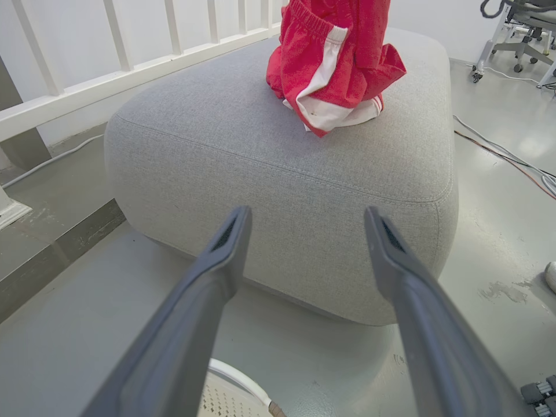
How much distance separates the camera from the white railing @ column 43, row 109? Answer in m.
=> That's 0.569 m.
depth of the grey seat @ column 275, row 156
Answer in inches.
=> Estimated at 13.6 in.
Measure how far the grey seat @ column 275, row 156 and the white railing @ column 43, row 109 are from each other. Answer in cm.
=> My estimate is 53.1 cm.
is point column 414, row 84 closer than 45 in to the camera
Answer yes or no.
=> yes
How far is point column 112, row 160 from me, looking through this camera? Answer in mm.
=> The depth is 437 mm.
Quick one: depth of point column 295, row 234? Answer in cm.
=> Depth: 35.3 cm.
